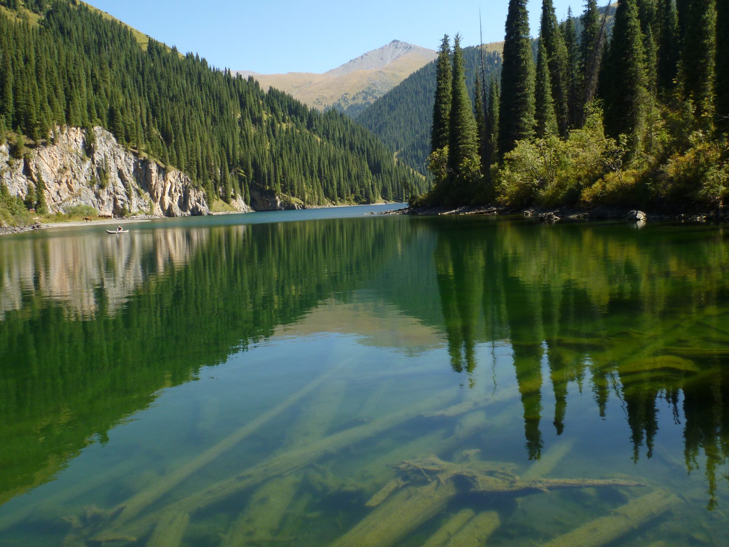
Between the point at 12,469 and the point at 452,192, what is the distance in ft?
246

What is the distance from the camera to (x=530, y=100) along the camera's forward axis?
217 feet

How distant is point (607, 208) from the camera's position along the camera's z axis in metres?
46.6

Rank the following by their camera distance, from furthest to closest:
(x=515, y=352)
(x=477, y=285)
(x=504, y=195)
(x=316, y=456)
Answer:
(x=504, y=195) > (x=477, y=285) > (x=515, y=352) > (x=316, y=456)

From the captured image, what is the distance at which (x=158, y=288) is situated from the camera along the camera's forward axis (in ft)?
71.5

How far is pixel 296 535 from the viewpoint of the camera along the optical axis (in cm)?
543

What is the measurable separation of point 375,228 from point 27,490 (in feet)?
159

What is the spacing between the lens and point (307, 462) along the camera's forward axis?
6888mm

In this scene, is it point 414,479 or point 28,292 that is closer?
point 414,479

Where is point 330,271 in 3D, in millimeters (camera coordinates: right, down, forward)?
(-1543, -105, 25139)

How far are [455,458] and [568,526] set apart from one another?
162 centimetres

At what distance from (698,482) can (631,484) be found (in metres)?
0.70

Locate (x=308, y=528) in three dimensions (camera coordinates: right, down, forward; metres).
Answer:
(-0.55, 2.51, 5.53)

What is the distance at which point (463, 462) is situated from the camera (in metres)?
6.58

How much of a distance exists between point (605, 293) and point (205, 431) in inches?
479

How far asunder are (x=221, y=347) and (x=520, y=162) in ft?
169

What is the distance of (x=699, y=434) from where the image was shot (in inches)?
272

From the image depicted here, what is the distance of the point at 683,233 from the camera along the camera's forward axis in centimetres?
2901

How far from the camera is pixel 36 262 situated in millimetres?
33290

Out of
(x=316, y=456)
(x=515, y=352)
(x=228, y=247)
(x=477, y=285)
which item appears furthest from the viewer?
(x=228, y=247)

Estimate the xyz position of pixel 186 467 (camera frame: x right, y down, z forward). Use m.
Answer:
(-2.21, 2.41, 6.94)

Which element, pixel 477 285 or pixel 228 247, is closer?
pixel 477 285

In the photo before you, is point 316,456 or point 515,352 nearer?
point 316,456
